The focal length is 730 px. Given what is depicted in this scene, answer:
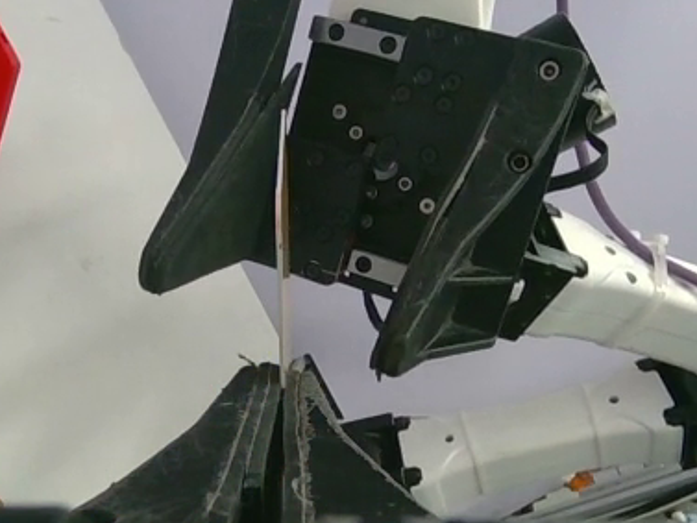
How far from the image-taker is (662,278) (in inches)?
16.41

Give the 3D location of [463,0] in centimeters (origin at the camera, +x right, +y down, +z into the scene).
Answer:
(4.0, -9.2, 26.2)

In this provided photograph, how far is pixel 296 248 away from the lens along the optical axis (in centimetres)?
27.3

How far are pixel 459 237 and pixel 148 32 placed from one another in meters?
0.674

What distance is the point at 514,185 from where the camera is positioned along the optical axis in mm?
226

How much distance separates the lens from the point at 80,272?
1.694 ft

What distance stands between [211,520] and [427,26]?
0.216 m

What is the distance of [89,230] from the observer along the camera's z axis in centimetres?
55.3

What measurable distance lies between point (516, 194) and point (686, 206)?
24.01 inches

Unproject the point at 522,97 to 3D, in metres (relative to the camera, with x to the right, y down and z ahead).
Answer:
(0.054, -0.051, 0.232)

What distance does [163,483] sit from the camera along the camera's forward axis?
0.082 meters

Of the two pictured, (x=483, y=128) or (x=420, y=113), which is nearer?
(x=483, y=128)

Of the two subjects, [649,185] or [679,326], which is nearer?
[679,326]

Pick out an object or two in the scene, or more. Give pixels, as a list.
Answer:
- card [283,265]

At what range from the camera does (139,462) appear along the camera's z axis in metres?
0.487

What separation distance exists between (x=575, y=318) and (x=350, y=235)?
0.604 feet

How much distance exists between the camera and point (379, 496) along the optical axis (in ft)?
0.262
